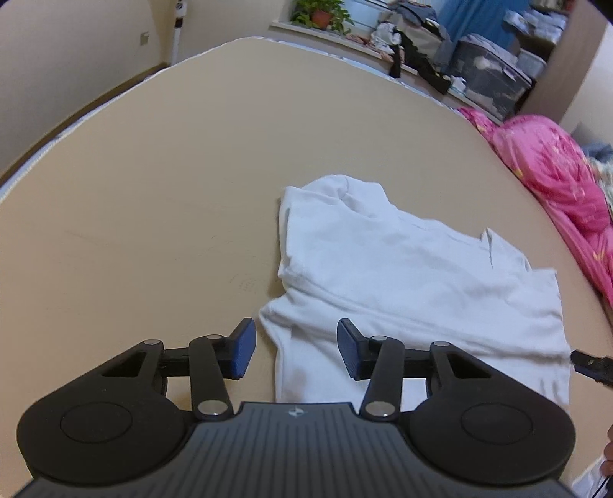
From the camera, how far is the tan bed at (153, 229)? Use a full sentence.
The tan bed at (153, 229) lies at roughly 26.7 cm from the camera.
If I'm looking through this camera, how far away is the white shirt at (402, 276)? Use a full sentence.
The distance between the lens and the white shirt at (402, 276) is 30.2 cm.
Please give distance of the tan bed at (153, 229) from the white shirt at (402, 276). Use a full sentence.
distance from the tan bed at (153, 229) to the white shirt at (402, 276) is roughly 27.1 cm
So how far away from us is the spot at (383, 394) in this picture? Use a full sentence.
Seen from the camera, the spot at (383, 394) lies at a depth of 6.6 cm.
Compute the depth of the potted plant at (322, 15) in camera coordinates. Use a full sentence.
From the viewpoint of this photo, the potted plant at (322, 15) is 157.1 cm away.
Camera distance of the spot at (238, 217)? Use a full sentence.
The depth of the spot at (238, 217) is 31.1 cm.
